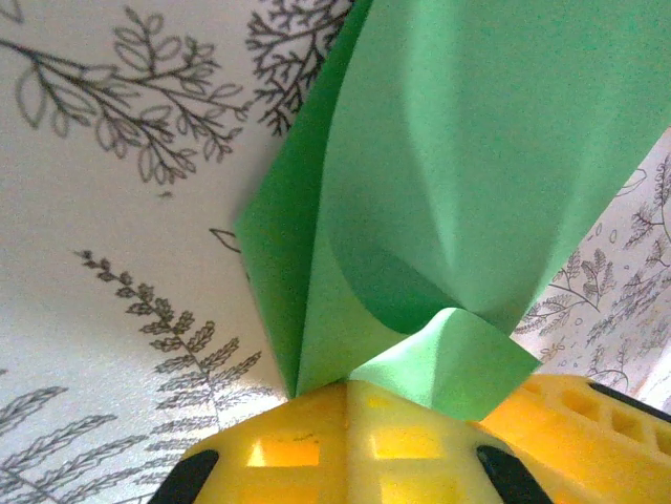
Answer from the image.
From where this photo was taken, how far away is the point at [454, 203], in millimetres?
84 mm
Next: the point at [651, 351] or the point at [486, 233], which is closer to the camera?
the point at [486, 233]
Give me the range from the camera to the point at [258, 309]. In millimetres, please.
69 mm
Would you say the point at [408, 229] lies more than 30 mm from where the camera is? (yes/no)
yes
